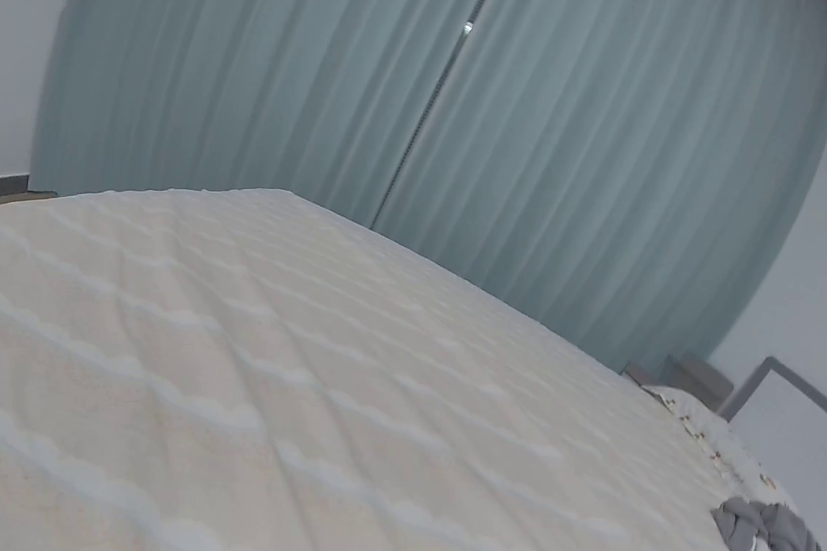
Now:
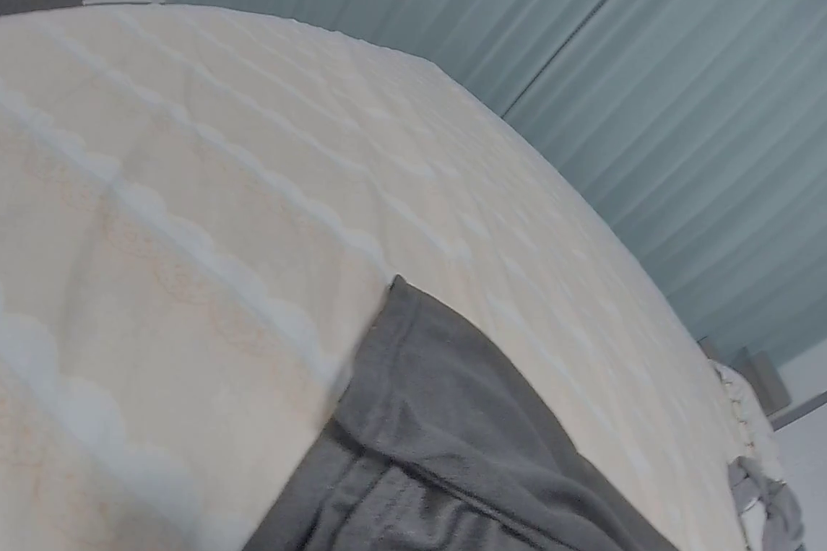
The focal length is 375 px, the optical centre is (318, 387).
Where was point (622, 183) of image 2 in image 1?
[504, 249]
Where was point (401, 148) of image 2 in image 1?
[213, 370]
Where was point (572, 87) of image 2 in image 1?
[432, 173]
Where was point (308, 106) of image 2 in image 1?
[61, 355]
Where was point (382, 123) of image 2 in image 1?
[188, 330]
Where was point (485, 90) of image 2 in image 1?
[349, 199]
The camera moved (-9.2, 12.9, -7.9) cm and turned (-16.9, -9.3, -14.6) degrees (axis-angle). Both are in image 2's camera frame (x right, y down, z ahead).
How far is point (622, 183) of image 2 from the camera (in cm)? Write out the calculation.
Match in image 1: (504, 249)
Lens distortion: too large to triangulate
Depth by eye ≈ 105.5 cm
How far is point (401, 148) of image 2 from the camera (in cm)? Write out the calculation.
Match in image 1: (213, 370)
Lens distortion: too large to triangulate
Depth by eye ≈ 30.5 cm
